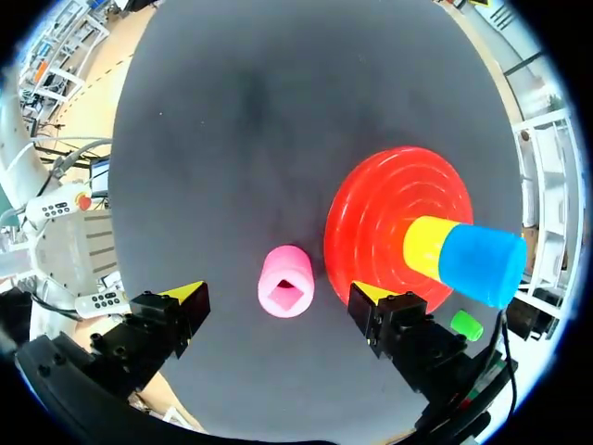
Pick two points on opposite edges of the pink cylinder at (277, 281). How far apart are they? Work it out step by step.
Physical size: about 3.2 cm
Endpoints: (258, 281), (313, 281)
Size in the image = 313 - 258 = 55 px
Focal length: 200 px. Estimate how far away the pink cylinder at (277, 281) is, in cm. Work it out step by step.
Distance from the camera = focal length * physical size / size in the image = 200 * 3.2 / 55 = 11.6 cm
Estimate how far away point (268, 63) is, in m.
0.15
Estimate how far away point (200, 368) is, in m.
0.18
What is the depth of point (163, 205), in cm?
16.3
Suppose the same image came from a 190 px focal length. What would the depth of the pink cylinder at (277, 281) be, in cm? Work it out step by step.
Distance from the camera = focal length * physical size / size in the image = 190 * 3.2 / 55 = 11.1 cm
